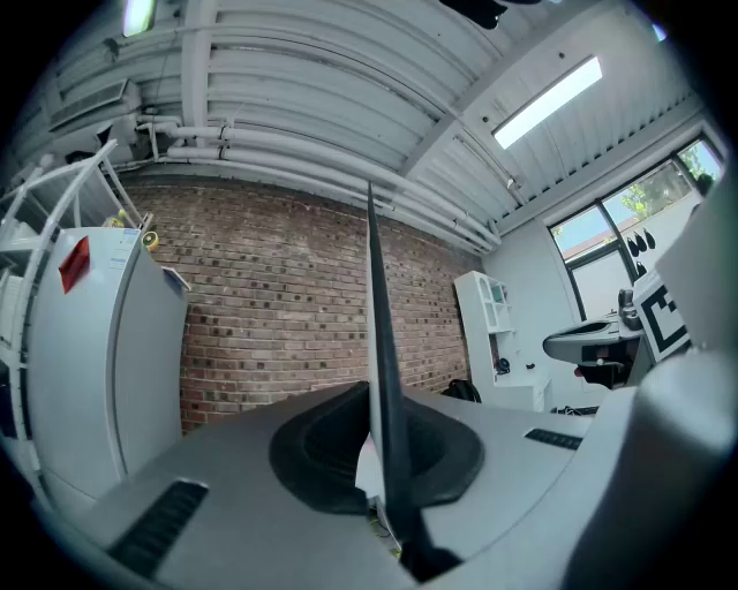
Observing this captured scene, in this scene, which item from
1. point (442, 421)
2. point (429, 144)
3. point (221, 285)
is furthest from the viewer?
point (429, 144)

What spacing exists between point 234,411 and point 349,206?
180.5cm

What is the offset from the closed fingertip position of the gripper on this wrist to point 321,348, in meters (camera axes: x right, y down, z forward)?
(-0.293, 0.271, 0.924)

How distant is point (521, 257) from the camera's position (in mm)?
2004

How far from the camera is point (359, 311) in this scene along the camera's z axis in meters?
1.243

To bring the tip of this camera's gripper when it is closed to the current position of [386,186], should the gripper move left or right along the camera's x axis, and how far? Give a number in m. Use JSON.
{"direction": "right", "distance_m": 0.182}

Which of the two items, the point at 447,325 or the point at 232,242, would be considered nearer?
the point at 232,242

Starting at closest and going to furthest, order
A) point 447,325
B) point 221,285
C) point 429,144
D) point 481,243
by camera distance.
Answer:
point 221,285 → point 429,144 → point 447,325 → point 481,243

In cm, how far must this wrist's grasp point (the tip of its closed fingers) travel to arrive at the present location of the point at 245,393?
103.7

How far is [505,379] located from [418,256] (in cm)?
159.1

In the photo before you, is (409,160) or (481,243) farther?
(481,243)

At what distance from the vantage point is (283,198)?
124.7 centimetres

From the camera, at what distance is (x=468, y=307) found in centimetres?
165.5

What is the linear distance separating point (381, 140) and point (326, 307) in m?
1.591

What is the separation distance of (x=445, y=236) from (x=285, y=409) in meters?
2.508

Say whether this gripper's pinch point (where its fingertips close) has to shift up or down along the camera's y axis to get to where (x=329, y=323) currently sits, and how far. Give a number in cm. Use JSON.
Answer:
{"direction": "down", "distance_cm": 12.2}

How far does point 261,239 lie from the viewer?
106.4cm

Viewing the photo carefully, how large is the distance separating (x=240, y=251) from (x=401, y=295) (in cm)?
127.1

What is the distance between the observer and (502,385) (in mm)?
1224

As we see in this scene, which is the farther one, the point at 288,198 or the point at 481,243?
the point at 481,243

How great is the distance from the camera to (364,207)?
165.2cm

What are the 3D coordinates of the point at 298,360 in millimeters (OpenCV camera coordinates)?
(-404, 375, 947)

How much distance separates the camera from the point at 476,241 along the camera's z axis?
2.104m

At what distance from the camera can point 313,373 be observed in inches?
37.81

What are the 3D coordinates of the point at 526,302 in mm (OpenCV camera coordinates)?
(2148, 83, 1863)

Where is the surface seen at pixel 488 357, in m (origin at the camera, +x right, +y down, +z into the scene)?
(1.130, 0.575, 1.381)

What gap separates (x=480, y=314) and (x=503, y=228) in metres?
1.750
